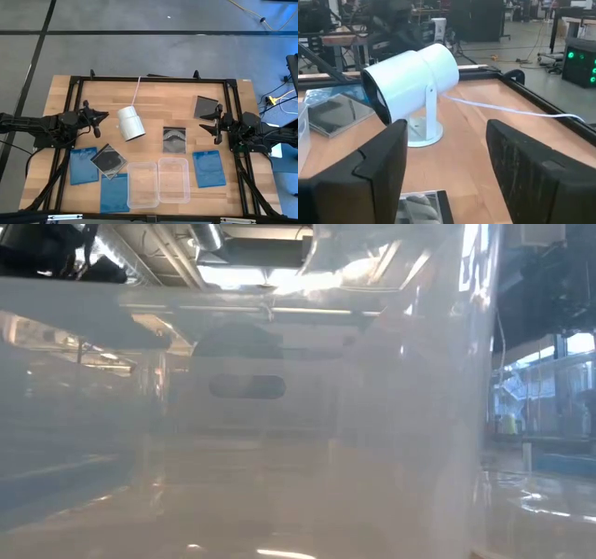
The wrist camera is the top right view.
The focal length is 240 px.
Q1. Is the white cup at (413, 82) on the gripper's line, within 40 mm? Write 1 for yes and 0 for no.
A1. 0

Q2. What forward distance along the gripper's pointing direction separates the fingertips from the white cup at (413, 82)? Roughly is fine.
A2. 268 mm

